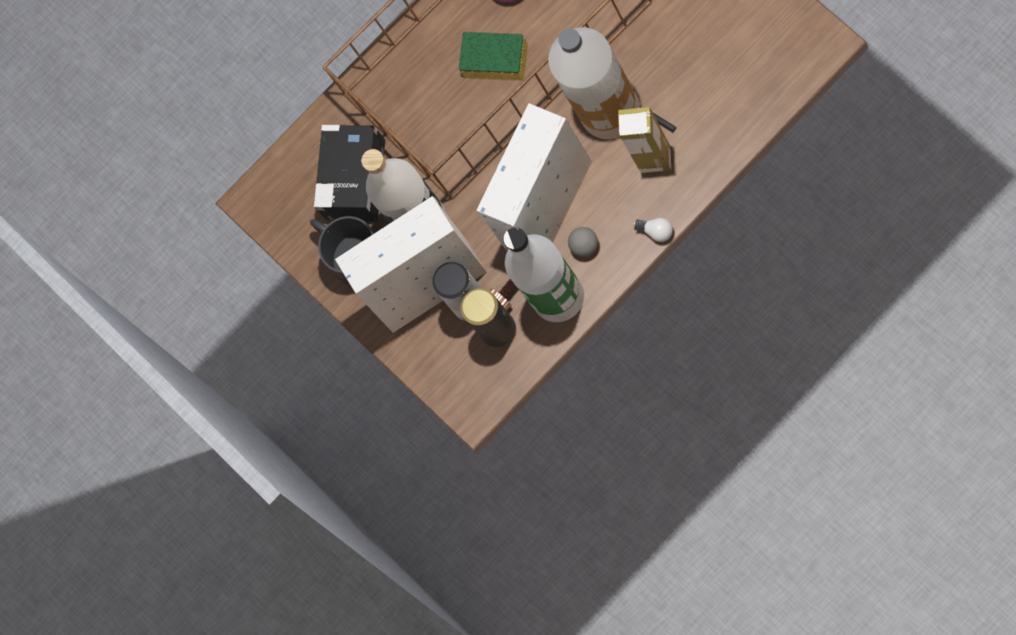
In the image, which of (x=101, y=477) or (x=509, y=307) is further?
(x=101, y=477)

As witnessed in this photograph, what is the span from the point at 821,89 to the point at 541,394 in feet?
3.396

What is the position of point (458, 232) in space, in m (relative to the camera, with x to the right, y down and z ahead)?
(-0.069, -0.118, 4.840)

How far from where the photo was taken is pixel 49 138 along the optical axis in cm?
607.3

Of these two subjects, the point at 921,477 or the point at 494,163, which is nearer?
the point at 494,163

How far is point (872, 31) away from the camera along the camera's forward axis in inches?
228.78

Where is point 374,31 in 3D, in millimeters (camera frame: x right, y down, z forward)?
(-232, -496, 5998)

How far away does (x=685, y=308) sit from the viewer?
5755 mm

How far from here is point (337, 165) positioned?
4968 millimetres

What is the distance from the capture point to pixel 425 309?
4.948 meters

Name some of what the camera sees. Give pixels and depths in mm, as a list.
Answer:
- bottle (542, 275): 4722 mm
- sponge (493, 55): 4995 mm

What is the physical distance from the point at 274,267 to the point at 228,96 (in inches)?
12.81

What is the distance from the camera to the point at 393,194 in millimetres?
4782

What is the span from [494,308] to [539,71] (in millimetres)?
412

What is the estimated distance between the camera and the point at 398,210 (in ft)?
15.784

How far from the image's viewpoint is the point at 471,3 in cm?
506.4

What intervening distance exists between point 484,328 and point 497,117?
361 millimetres
